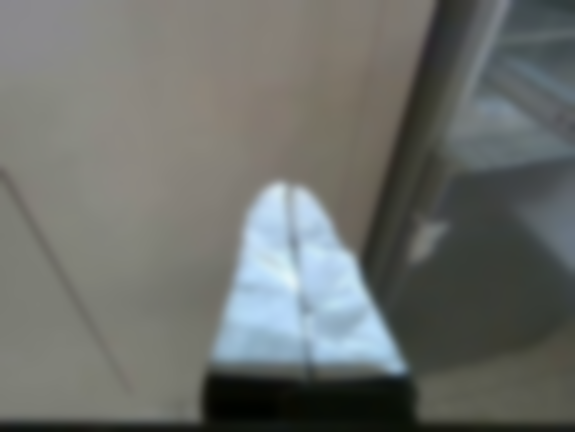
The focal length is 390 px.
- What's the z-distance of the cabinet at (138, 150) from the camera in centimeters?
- 51.6 centimeters.
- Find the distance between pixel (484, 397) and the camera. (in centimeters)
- 111.0 centimeters.
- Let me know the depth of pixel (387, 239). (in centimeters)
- 76.0 centimeters.
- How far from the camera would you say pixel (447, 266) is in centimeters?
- 76.6 centimeters.
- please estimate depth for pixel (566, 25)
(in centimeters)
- 58.8 centimeters.
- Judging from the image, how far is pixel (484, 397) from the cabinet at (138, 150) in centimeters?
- 111.5 centimeters.
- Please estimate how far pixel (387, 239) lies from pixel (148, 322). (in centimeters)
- 51.2 centimeters.
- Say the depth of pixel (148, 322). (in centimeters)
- 79.2 centimeters.
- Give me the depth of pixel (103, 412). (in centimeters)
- 102.8 centimeters.
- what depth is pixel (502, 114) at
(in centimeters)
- 60.6 centimeters.
